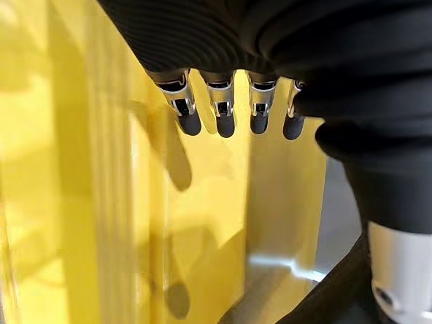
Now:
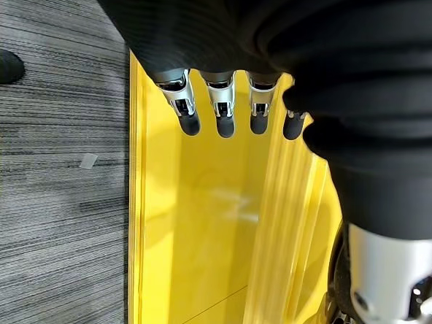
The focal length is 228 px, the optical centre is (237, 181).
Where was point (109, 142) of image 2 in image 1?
out of view
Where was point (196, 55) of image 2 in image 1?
on the gripper
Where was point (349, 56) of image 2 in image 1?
on the gripper
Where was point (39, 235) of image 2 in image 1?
out of view
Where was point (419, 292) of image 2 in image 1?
on the gripper
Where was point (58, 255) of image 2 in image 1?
out of view
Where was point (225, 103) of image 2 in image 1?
on the gripper
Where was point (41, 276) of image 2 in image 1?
out of view
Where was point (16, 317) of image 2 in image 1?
out of view
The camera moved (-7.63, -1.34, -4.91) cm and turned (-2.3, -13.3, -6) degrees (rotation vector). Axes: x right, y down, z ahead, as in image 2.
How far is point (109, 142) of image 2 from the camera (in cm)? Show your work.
Same point in image 1: out of view, so can't triangulate
Depth: about 55.8 cm
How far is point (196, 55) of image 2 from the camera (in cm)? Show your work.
Same point in image 1: it moves with the camera, so can't triangulate
Depth: about 7.9 cm
